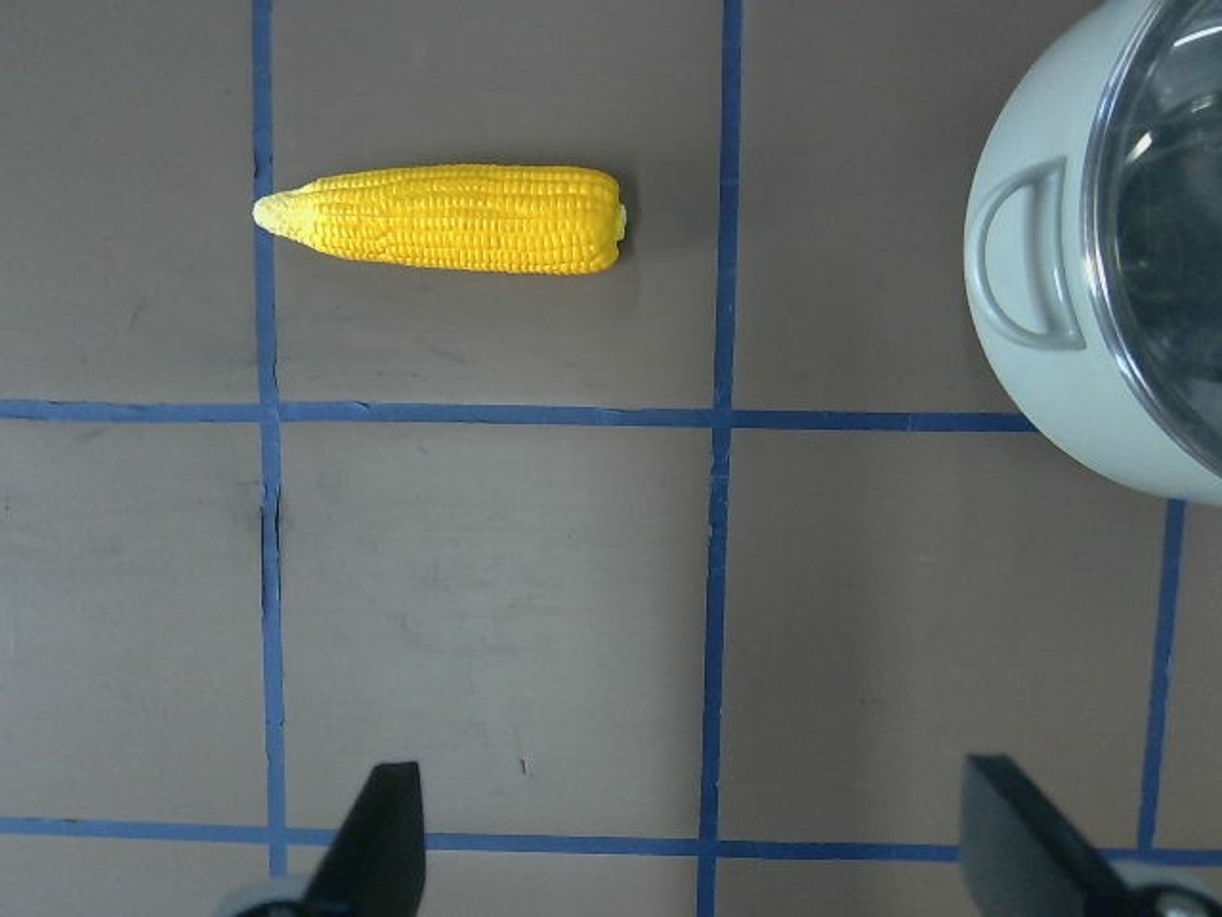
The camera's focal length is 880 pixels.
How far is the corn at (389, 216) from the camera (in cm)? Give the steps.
True span ≈ 18.3 cm
Edges: (254, 213), (625, 222)
Span in pixels = √((625 − 254)² + (222 − 213)²) = 371 px
Distance = focal length × true span ÷ span in pixels = 880 × 18.3 ÷ 371 = 43.4 cm
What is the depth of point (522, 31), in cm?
44.9
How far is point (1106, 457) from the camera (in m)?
0.386
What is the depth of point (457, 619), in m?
0.478
